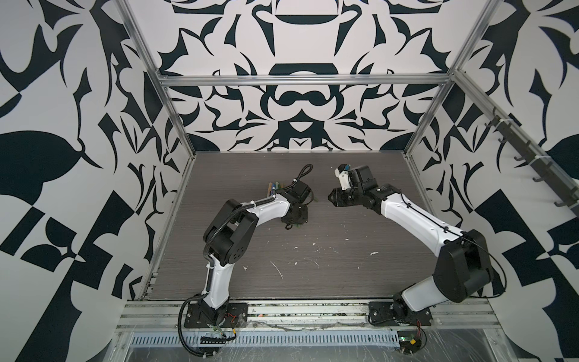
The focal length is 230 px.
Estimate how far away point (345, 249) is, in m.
0.909
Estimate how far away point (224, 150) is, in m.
1.297
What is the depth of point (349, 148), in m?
1.299
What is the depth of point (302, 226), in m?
0.957
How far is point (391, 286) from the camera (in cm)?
82.6
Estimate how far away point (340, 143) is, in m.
1.269
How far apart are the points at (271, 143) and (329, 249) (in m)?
0.641
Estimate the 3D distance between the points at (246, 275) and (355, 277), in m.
0.401
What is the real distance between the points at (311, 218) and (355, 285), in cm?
29.9
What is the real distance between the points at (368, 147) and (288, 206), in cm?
79.1
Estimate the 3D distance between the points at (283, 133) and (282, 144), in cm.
8.4
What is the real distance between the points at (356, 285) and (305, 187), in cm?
39.8
